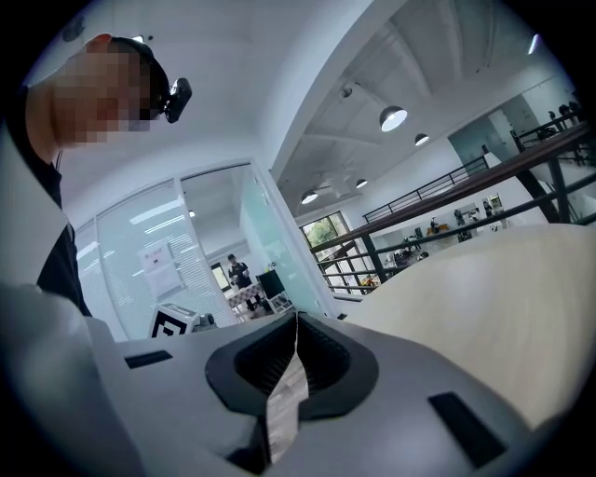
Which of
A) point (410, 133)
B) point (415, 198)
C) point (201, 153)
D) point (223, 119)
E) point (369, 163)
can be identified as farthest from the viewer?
point (369, 163)

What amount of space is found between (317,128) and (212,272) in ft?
12.974

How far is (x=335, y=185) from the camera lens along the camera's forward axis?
172.91 inches

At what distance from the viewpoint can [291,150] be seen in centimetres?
151.2

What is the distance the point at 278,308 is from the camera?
291.2 centimetres

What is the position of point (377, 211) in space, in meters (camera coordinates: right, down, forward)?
(4.048, -1.519, 6.618)

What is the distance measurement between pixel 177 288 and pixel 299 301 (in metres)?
1.652

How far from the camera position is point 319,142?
3.580 meters

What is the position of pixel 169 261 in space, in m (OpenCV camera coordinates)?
(-1.209, 0.193, 1.034)

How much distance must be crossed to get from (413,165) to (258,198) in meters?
6.448

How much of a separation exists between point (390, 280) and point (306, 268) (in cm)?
111.3

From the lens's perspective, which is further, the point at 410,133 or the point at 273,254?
the point at 410,133

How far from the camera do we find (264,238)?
7.233 ft

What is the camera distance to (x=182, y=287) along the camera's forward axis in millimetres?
1045

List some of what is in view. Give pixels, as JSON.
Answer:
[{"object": "thin pale strip", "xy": [284, 401]}]

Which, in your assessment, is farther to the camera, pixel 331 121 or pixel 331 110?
pixel 331 121

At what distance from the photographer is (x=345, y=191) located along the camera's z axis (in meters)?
4.496

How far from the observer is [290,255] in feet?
5.730
